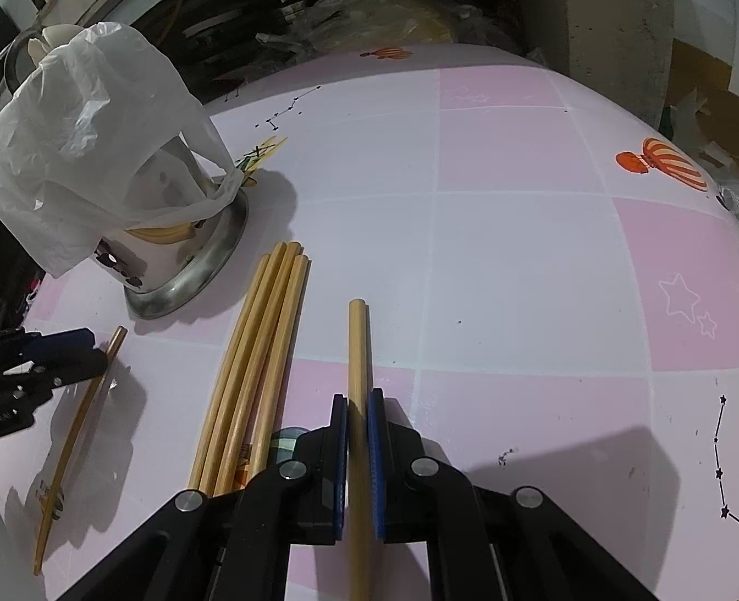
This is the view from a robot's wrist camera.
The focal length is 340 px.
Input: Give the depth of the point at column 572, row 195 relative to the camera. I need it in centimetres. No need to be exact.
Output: 15 centimetres.
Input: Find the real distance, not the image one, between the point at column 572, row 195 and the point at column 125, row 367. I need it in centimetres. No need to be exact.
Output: 29 centimetres.
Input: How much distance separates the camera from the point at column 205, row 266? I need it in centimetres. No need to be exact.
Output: 19 centimetres.
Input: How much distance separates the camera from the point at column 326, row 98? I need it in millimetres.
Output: 278 millimetres.
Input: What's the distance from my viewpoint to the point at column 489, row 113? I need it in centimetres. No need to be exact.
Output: 21 centimetres.
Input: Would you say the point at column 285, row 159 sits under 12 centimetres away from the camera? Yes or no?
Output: No.
